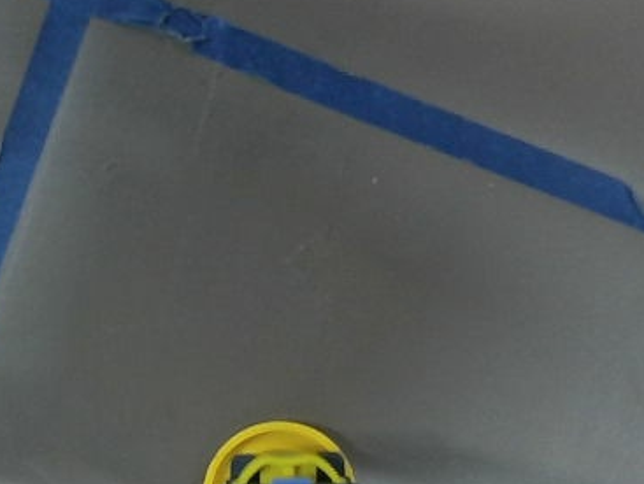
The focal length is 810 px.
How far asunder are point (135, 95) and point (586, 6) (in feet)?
0.374

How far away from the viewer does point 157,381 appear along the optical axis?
0.201 metres

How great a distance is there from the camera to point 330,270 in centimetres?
20.6

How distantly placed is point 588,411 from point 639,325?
26 mm

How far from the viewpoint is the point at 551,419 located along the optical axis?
215 mm

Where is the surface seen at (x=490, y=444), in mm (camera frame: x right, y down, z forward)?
(43, 53, 213)

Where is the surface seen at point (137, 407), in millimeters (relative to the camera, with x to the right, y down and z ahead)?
(-46, 42, 200)

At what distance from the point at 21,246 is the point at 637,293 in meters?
0.156

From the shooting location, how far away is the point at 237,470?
18.4 centimetres

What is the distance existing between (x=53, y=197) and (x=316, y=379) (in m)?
0.080

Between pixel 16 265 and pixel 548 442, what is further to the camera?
pixel 548 442

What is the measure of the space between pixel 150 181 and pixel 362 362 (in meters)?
0.070

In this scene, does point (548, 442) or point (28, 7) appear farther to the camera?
point (548, 442)

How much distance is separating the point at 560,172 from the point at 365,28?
0.200 ft

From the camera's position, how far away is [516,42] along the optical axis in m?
0.212

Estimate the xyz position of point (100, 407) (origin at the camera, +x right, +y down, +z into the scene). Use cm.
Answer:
(-5.6, 4.2, 19.9)

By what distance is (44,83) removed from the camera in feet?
0.642

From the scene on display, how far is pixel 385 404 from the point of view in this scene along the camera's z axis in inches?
8.23

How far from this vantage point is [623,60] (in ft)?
0.709

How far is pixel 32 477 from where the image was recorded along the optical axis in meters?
0.196
